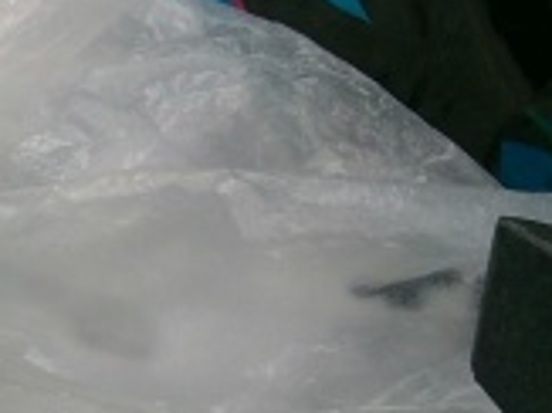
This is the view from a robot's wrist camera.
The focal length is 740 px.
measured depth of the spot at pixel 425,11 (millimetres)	157
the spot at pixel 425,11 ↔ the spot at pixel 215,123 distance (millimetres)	48
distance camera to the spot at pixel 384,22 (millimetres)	163
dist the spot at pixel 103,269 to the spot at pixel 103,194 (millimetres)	15
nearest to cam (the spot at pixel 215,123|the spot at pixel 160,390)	spot at pixel 160,390
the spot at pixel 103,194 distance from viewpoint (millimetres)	141
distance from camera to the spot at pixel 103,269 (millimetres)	137
